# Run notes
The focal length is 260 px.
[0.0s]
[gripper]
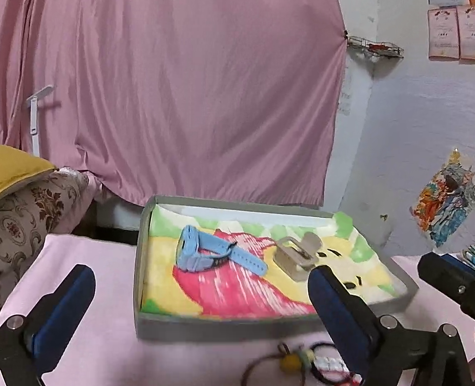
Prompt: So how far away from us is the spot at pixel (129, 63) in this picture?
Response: 97.1 cm

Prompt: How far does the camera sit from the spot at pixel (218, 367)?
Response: 17.2 cm

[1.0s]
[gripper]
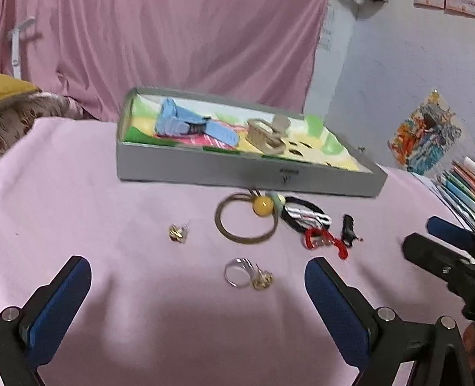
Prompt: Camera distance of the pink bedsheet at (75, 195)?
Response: 18.0 cm

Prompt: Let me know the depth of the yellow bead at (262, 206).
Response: 22.4 cm

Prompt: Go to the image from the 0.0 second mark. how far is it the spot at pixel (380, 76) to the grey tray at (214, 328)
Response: 148.7 cm

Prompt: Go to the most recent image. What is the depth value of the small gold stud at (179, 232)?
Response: 17.7 cm

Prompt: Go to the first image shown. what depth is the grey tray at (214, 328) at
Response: 18.0 cm

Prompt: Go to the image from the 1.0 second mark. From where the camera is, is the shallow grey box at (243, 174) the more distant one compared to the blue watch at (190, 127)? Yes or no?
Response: no

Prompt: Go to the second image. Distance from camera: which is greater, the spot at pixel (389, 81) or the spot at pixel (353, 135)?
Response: the spot at pixel (353, 135)

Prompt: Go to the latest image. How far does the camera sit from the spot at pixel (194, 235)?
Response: 18.7 cm

